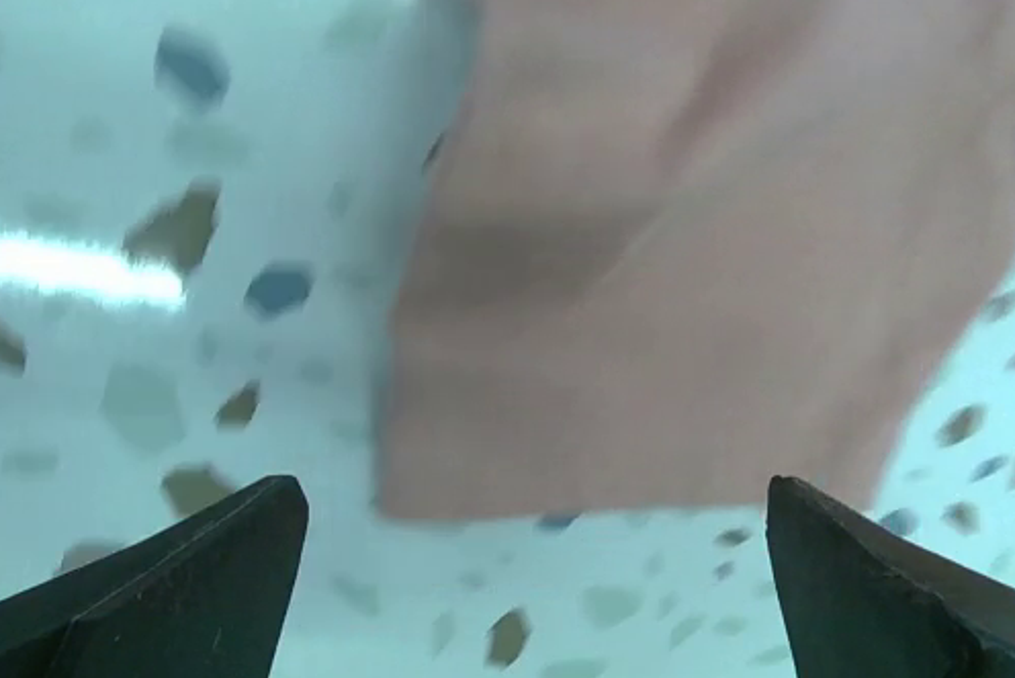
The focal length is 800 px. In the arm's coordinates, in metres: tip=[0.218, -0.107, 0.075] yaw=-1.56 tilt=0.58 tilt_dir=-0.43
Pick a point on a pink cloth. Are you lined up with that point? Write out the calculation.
Pink cloth: at (782, 103)
Going straight down, the gripper lands at: (471, 371)
Offset right in the picture ≈ 0.085 m
Offset up in the picture ≈ 0.068 m
Picture right, in the arm's axes = (cos(yaw), sin(yaw)) = (cos(-1.56), sin(-1.56)) = (0.011, -1.000)
Picture up, in the arm's axes = (-sin(yaw), cos(yaw)) = (1.000, 0.011)
Move = offset right * picture right + offset up * picture up = 0.085 * (0.011, -1.000) + 0.068 * (1.000, 0.011) = (0.069, -0.084) m
Target = tip + move = (0.218, -0.107) + (0.069, -0.084) = (0.287, -0.191) m
Distance to move = sqrt(0.069^2 + (-0.084)^2) = 0.109 m
Lined up (within 0.02 m)? 0.109 >= 0.02, so no
